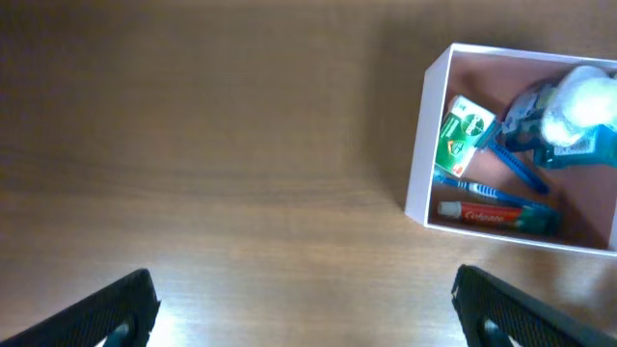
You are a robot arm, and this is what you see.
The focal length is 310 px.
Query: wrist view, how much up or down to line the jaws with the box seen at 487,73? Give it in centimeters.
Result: In the wrist view, the vertical jog that puts the tool tip in line with the box is 1.3 cm up.
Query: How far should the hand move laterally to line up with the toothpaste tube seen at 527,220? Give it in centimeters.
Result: To line the gripper up with the toothpaste tube seen at 527,220, it needs to move 27.3 cm right.
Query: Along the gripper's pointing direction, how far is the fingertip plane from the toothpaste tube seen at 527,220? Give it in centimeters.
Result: The approach-axis offset between the TCP and the toothpaste tube seen at 527,220 is 25.4 cm.
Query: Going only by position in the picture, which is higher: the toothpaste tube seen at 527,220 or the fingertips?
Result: In the picture, the toothpaste tube seen at 527,220 appears higher than the fingertips.
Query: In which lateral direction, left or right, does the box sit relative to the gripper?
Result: With respect to the fingers, the box is located on the right.
